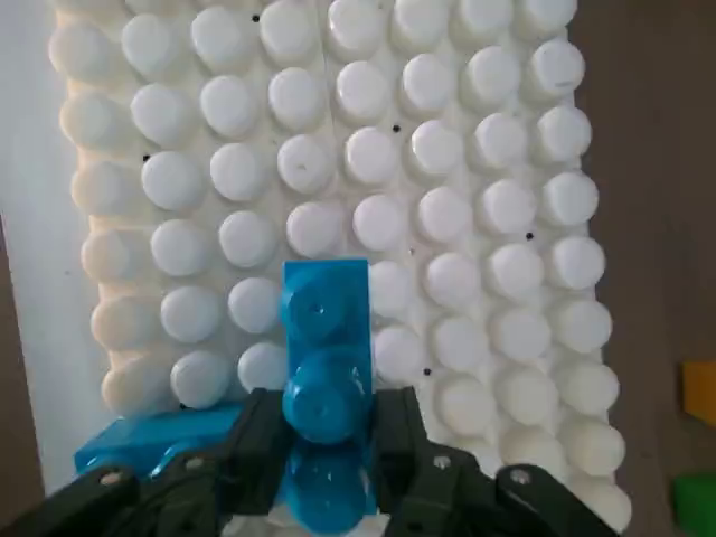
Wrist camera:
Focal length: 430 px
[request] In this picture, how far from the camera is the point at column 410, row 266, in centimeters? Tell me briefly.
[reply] Looking through the camera, the point at column 410, row 266 is about 21cm away.
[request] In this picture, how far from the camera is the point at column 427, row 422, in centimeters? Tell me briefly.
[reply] Looking through the camera, the point at column 427, row 422 is about 21cm away.
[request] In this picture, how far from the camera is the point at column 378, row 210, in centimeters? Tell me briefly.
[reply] Looking through the camera, the point at column 378, row 210 is about 20cm away.
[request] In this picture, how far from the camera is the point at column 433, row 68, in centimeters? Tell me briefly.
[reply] Looking through the camera, the point at column 433, row 68 is about 20cm away.
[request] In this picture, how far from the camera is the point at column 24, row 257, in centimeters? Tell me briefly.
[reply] Looking through the camera, the point at column 24, row 257 is about 22cm away.
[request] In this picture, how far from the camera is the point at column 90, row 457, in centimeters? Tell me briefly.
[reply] Looking through the camera, the point at column 90, row 457 is about 17cm away.
